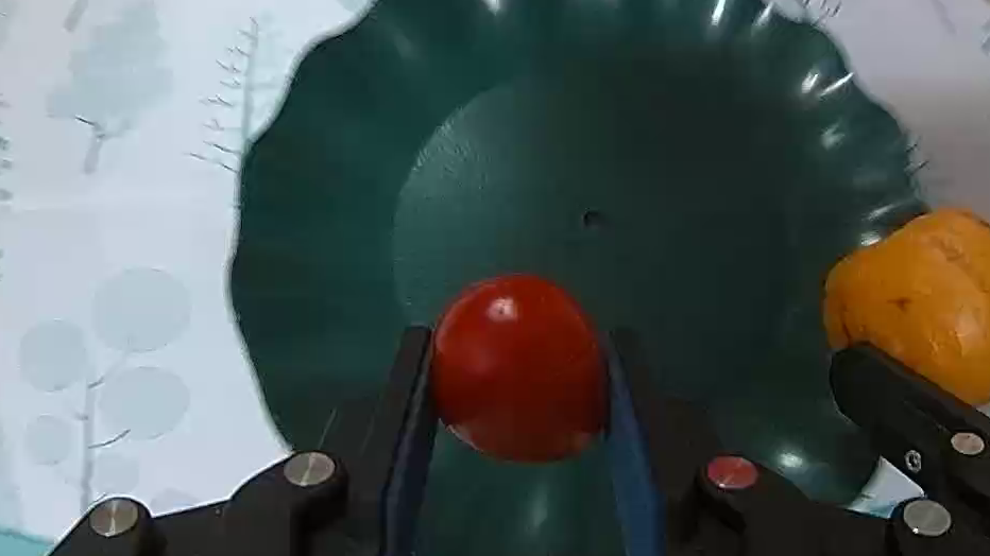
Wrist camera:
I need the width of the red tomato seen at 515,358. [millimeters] 32mm
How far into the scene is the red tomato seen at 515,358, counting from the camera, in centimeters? 10.9cm
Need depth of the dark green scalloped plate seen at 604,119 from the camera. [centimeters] 24.3cm
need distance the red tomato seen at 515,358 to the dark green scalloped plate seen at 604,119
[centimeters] 14.8cm
